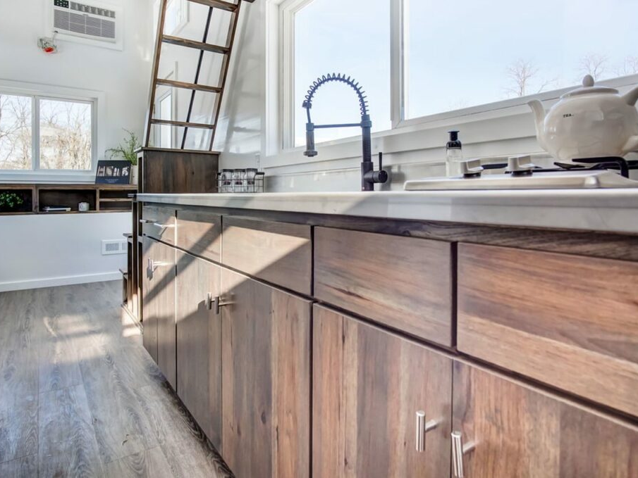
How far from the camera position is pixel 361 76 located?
184cm

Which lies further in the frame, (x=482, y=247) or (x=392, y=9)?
(x=392, y=9)

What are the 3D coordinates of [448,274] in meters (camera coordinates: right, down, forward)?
(0.17, 0.05, 0.56)

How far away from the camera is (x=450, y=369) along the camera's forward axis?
56cm

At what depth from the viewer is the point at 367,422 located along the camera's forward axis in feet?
2.33

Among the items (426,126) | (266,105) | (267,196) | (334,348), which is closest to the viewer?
(334,348)

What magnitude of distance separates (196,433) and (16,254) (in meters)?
3.70

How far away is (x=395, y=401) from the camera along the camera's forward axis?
25.5 inches

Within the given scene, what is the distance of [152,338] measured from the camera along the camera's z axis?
2144 millimetres

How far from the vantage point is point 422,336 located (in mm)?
602

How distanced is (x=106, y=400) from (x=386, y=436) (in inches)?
69.7

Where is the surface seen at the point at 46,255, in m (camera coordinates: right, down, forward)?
(-2.83, 0.18, 4.46)

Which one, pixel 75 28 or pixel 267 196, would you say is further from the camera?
pixel 75 28

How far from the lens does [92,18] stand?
4.80 meters

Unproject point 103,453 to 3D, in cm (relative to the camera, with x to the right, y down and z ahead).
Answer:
(-79, 79, 157)

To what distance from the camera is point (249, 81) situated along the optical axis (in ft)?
8.37

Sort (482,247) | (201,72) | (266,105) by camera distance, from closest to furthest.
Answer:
(482,247), (266,105), (201,72)

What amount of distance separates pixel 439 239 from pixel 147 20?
5715mm

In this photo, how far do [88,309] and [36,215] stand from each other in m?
1.53

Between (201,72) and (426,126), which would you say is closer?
(426,126)

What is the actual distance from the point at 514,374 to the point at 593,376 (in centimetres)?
9

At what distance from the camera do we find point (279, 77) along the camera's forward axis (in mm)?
2337

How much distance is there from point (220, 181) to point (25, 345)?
1667 millimetres
